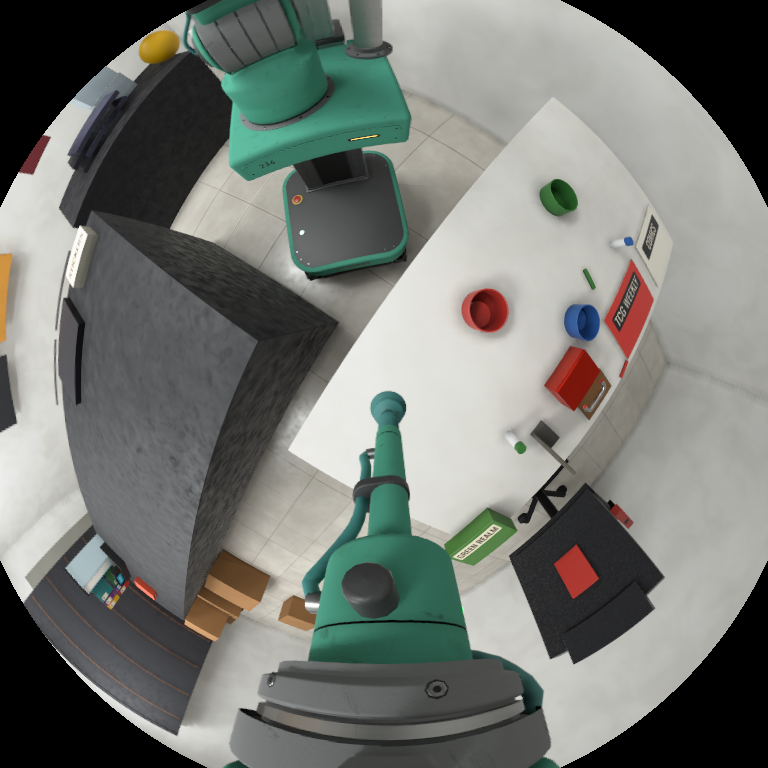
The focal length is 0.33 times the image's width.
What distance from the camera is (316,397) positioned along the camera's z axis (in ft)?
4.44

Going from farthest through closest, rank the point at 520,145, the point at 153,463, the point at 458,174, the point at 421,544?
the point at 458,174 → the point at 153,463 → the point at 520,145 → the point at 421,544

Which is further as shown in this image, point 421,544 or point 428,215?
point 428,215

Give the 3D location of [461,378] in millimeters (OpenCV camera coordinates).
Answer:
(174, -12, 555)

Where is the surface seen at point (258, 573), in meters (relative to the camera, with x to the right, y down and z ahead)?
(-1.249, 1.885, 1.823)

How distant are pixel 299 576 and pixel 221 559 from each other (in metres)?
0.79

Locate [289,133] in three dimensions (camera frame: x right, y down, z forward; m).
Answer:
(-0.146, -0.386, 0.236)

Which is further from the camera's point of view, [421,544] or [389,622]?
[421,544]

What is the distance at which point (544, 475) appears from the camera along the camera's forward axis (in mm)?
635

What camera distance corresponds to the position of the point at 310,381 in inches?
52.27

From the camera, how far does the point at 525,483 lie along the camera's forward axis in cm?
64.1

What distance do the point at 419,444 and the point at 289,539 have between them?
176.6 cm

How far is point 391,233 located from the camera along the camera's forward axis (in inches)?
34.97

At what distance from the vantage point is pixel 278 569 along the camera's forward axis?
1838 millimetres

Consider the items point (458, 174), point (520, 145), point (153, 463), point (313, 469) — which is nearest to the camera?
point (520, 145)

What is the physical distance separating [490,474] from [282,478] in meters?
1.36

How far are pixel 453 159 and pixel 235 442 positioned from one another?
1.66 meters

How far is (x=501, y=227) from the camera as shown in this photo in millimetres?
458

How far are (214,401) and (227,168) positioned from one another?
158.4 cm

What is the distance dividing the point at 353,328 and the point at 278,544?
1842 millimetres

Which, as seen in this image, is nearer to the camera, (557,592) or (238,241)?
(557,592)

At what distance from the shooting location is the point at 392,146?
96.1 centimetres

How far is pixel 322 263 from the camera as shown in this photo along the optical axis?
3.026 feet
